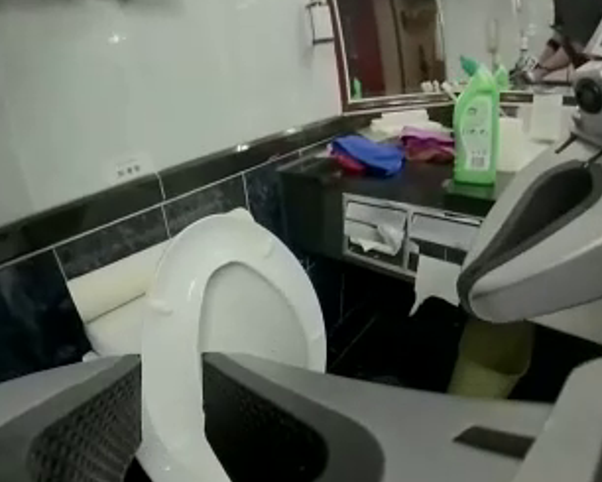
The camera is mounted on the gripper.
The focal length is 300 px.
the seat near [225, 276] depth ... 44 cm
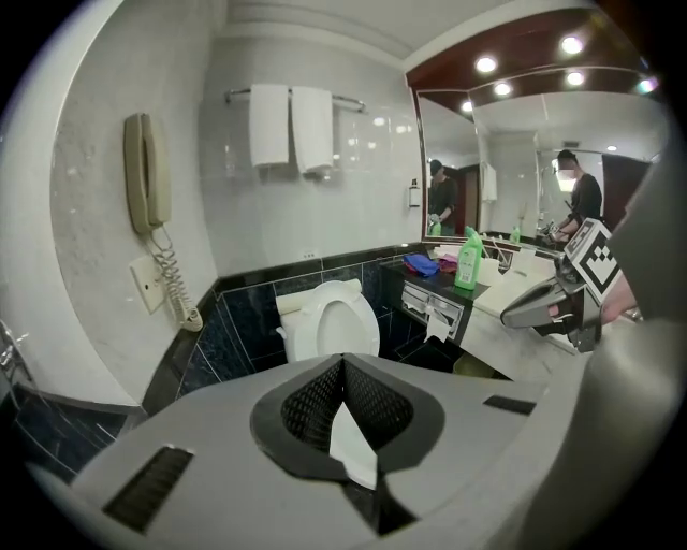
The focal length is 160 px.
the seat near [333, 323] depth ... 62 cm
